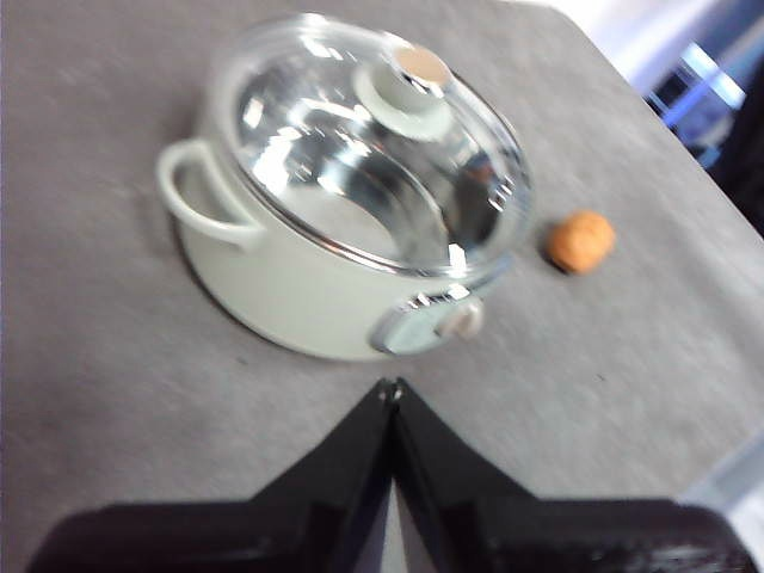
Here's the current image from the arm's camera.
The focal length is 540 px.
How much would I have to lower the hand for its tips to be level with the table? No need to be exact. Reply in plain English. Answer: The tips are 25 cm up.
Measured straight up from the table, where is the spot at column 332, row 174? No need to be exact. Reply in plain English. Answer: Its height is 3 cm.
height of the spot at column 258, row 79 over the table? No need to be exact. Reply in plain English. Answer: It's 13 cm up.
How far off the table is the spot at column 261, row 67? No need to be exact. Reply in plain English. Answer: Its height is 13 cm.
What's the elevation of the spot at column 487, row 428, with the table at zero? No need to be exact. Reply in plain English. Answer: Its height is 0 cm.
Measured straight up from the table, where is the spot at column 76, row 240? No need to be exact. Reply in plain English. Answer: It's 0 cm up.
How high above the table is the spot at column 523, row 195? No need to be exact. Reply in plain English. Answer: Its height is 14 cm.
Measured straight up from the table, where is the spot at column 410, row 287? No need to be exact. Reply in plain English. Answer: Its height is 13 cm.
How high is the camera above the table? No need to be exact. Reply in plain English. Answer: It's 37 cm up.
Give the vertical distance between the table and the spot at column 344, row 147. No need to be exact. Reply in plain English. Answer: It's 7 cm up.
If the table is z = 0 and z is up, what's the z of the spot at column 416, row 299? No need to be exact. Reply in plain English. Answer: It's 12 cm up.
